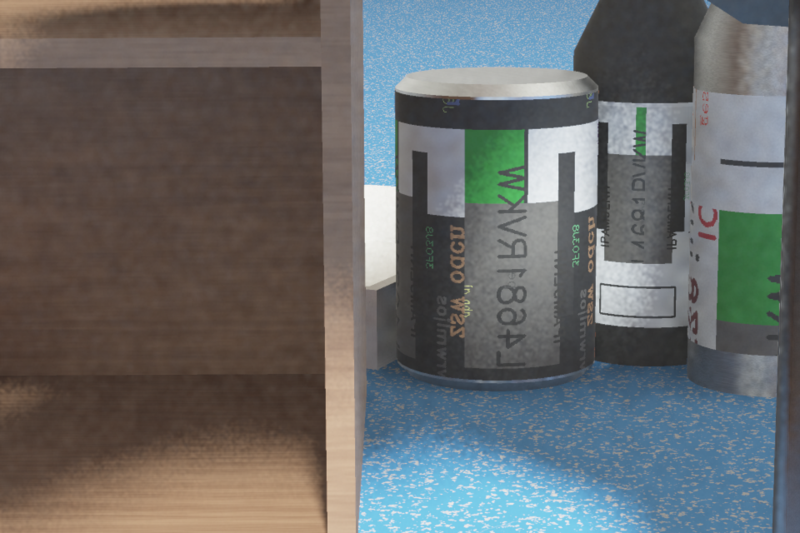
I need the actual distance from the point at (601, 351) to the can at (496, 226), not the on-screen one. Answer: 0.085 m
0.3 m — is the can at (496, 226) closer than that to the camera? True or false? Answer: False
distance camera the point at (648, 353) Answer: 0.733 m
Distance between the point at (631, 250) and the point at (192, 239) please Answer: 0.164 m
